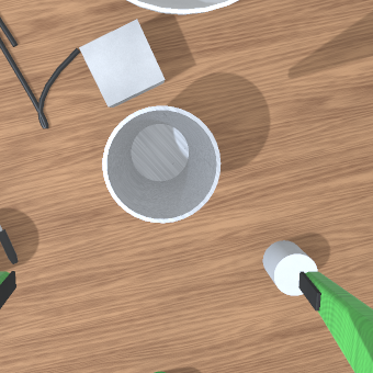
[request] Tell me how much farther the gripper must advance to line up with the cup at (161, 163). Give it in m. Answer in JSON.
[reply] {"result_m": 0.258}
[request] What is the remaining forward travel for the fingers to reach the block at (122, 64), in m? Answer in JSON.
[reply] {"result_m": 0.215}
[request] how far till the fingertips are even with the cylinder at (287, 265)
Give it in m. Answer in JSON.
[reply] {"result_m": 0.222}
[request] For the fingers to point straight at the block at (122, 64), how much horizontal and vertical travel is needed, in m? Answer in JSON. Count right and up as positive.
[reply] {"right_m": -0.028, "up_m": 0.082}
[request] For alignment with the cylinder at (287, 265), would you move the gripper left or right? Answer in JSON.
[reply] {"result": "right"}
